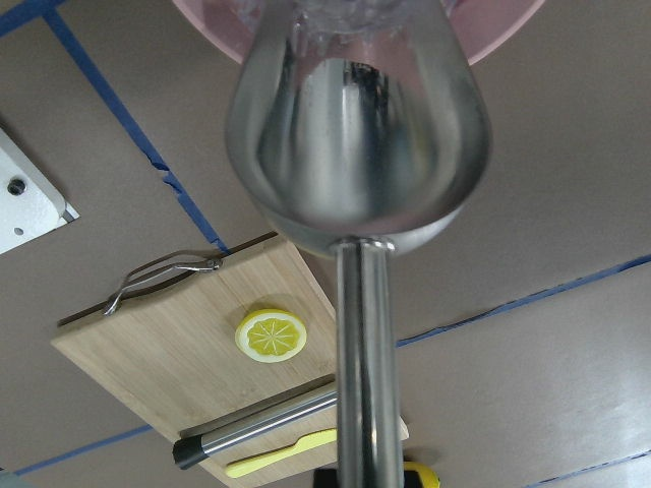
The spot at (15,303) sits 41.6 cm from the camera.
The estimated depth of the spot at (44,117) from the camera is 32.2 cm.
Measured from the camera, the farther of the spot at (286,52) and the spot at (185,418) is the spot at (185,418).
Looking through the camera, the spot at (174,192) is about 36.5 cm away.
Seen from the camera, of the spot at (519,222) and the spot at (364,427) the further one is the spot at (519,222).
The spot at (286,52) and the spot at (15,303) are 40.4 cm apart.
